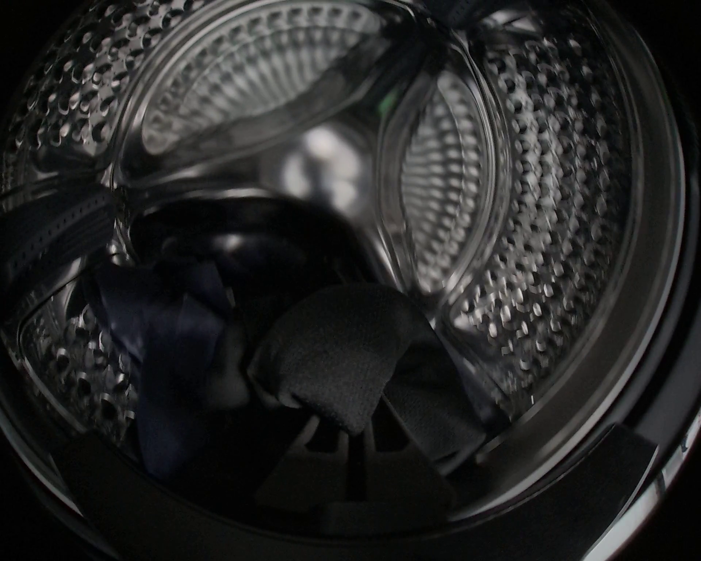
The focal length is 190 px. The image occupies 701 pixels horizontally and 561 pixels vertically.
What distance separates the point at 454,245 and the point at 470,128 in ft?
0.529

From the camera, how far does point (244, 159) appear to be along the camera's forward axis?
13.0 centimetres

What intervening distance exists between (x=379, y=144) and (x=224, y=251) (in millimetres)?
188

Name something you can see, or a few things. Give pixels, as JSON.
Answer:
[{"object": "dark grey cloth", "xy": [336, 358]}, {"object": "dark blue garment", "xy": [167, 343]}]

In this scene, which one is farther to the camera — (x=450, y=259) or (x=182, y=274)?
(x=450, y=259)

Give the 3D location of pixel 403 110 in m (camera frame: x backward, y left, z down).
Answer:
(-0.139, -0.050, -0.162)

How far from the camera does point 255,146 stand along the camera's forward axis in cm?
12.6

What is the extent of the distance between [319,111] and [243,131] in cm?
6.5

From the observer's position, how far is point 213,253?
17.7cm

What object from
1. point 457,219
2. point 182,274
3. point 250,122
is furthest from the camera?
point 457,219

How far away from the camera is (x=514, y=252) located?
190 mm

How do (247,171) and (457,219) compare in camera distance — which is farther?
(457,219)

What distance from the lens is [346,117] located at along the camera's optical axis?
0.130 meters

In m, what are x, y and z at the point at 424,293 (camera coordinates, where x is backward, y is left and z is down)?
(-0.252, -0.101, 0.019)

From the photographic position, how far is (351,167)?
0.497 feet

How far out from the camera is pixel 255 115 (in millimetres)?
114

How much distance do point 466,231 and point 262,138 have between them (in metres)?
0.257

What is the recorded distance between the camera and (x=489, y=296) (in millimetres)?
211
